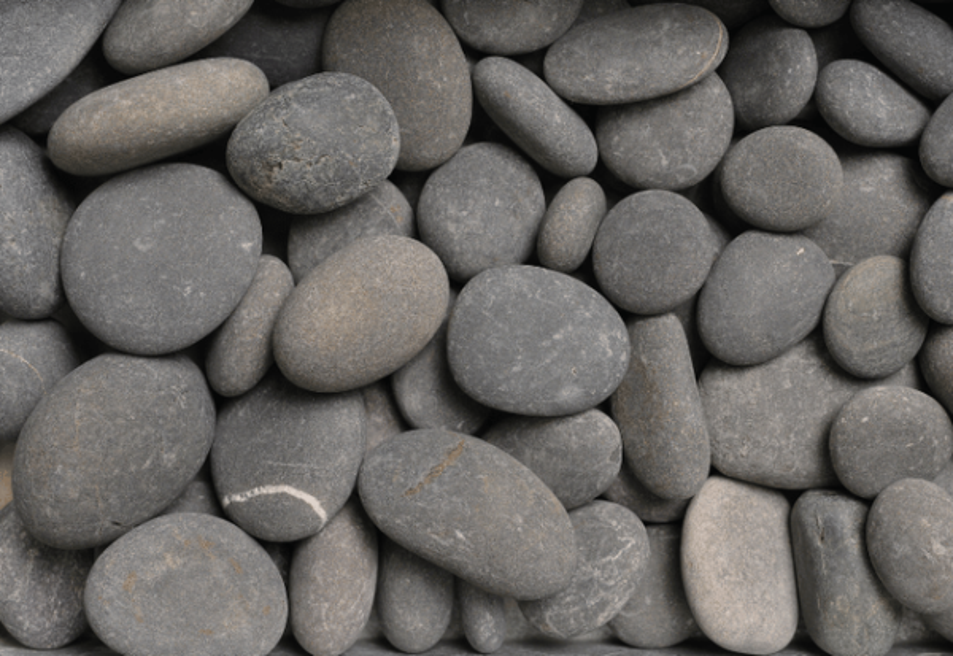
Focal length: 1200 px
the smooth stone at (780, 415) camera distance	14.4 inches
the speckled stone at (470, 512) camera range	13.3 inches
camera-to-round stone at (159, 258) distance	13.2 inches
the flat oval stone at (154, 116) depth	12.7 inches
